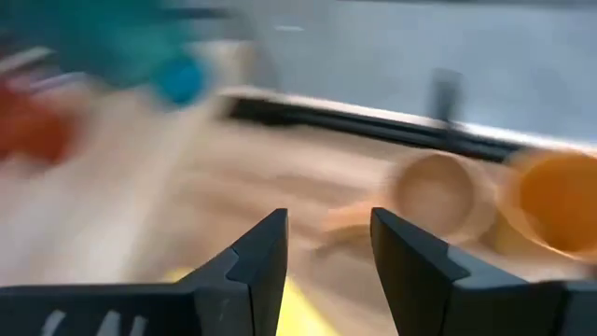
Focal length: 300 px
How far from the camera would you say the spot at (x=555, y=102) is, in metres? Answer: 0.333 metres, roughly.
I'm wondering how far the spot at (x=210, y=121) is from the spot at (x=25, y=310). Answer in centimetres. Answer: About 43.3 centimetres apart.
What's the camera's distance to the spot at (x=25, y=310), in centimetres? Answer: 3.5 centimetres, roughly.
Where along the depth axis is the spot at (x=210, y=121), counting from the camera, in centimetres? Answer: It's 44.6 centimetres away.
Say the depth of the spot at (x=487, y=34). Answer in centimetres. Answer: About 39.3 centimetres.
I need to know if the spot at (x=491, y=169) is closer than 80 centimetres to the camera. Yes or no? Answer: yes
